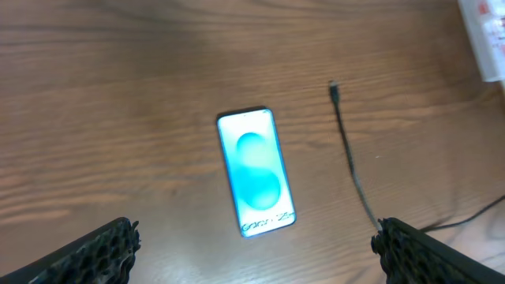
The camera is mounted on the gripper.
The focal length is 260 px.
(1) How long is the phone at (x=246, y=125) please?
Solution: about 6.4 inches
(2) please estimate depth for the phone at (x=246, y=125)
Solution: about 13.3 inches
(3) Is the phone at (x=246, y=125)'s width bigger than 7 inches?
Solution: no
